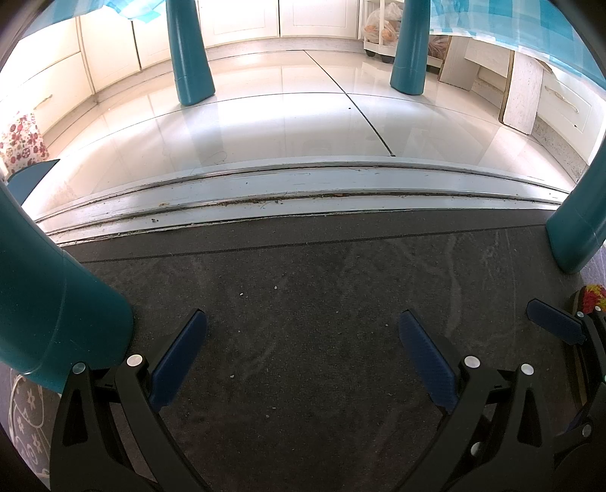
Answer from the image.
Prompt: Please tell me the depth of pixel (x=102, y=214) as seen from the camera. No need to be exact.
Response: The camera is 6 inches from pixel (x=102, y=214).

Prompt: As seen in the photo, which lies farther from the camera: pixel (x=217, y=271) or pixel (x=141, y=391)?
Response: pixel (x=217, y=271)

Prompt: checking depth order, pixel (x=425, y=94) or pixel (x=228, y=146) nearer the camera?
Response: Pixel (x=228, y=146) sits closer.

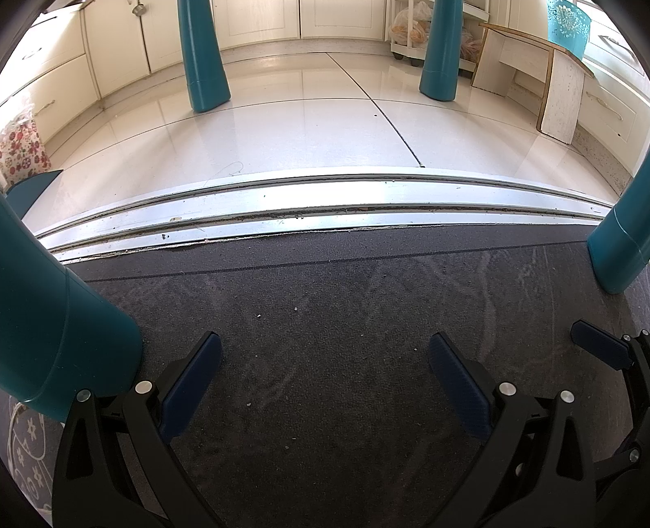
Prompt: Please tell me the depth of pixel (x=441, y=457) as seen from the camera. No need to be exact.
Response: The camera is 3 inches from pixel (x=441, y=457).

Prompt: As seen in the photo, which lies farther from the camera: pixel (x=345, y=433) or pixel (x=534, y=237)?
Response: pixel (x=534, y=237)

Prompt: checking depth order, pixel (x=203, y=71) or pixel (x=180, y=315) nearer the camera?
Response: Pixel (x=180, y=315) sits closer.

